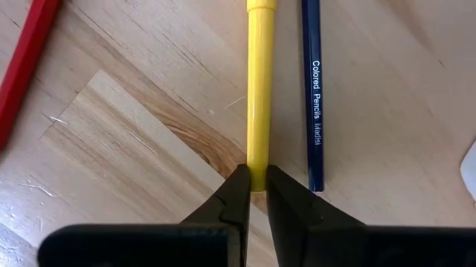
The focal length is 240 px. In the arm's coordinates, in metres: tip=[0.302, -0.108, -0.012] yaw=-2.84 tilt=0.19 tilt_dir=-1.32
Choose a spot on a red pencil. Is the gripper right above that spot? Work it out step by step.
Red pencil: pixel (20, 70)
Where the gripper would land: (259, 170)
Offset right in the picture ≈ -0.101 m
Offset up in the picture ≈ 0.047 m
Picture right, in the arm's axes = (cos(yaw), sin(yaw)) = (cos(-2.84), sin(-2.84)) = (-0.955, -0.297)
Picture up, in the arm's axes = (-sin(yaw), cos(yaw)) = (0.297, -0.955)
Move = offset right · picture right + offset up · picture up = -0.101 · (-0.955, -0.297) + 0.047 · (0.297, -0.955) = (0.110, -0.015) m
Target = tip + move = (0.302, -0.108) + (0.110, -0.015) = (0.412, -0.123) m
Distance to move = √(0.110² + (-0.015)²) = 0.111 m
Lined up (within 0.02 m)? 0.111 ≥ 0.02, so no
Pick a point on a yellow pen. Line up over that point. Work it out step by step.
Yellow pen: pixel (262, 85)
Where the gripper would land: (259, 170)
Offset right in the picture ≈ -0.001 m
Offset up in the picture ≈ 0.040 m
Picture right, in the arm's axes = (cos(yaw), sin(yaw)) = (cos(-2.84), sin(-2.84)) = (-0.955, -0.297)
Picture up, in the arm's axes = (-sin(yaw), cos(yaw)) = (0.297, -0.955)
Move = offset right · picture right + offset up · picture up = -0.001 · (-0.955, -0.297) + 0.040 · (0.297, -0.955) = (0.013, -0.038) m
Target = tip + move = (0.302, -0.108) + (0.013, -0.038) = (0.315, -0.146) m
Distance to move = √(0.013² + (-0.038)²) = 0.040 m
Already lined up (within 0.02 m)? 0.040 ≥ 0.02, so no
